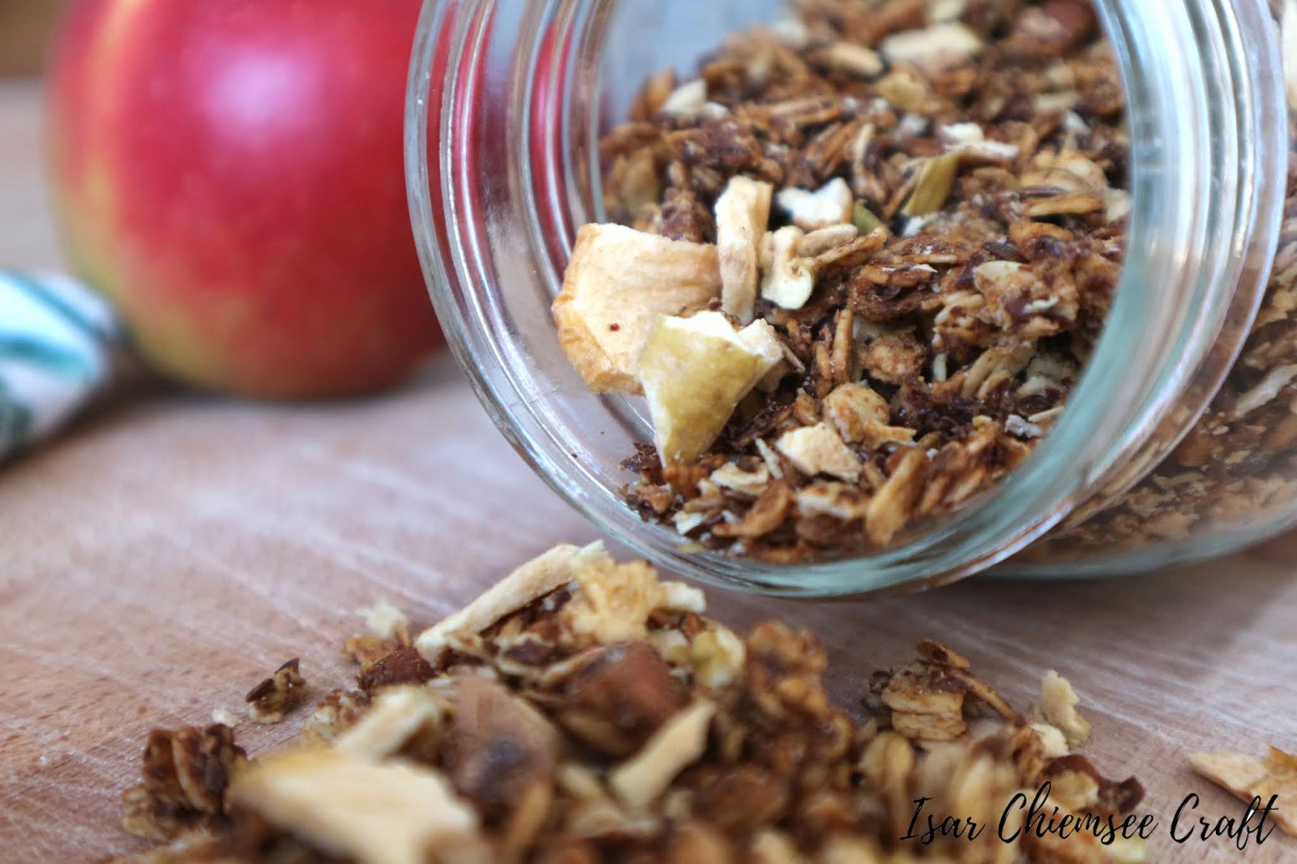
<question>I'm trying to figure out if the surface at (181, 528) or the scattered granola pile at (622, 746) is closer to the camera. Which?
(1) the scattered granola pile at (622, 746)
(2) the surface at (181, 528)</question>
<answer>(1) the scattered granola pile at (622, 746)</answer>
<question>From this vantage point, how far off is the surface at (715, 406)?
(1) 22.8 cm
(2) 14.4 cm
(3) 56.8 cm
(4) 36.0 cm</question>
<answer>(1) 22.8 cm</answer>
<question>Taking depth into account, what's the distance between the scattered granola pile at (622, 746) and the surface at (755, 225)?
(1) 17.0 cm
(2) 7.9 cm</question>
<answer>(2) 7.9 cm</answer>
<question>Find the distance between the surface at (755, 225) and the camera.
(1) 24.6 cm
(2) 8.3 cm
(3) 14.3 cm</question>
<answer>(1) 24.6 cm</answer>
<question>At what distance from the camera does the surface at (70, 705) appear?
(1) 38.1 cm
(2) 60.5 cm
(3) 24.0 cm</question>
<answer>(3) 24.0 cm</answer>
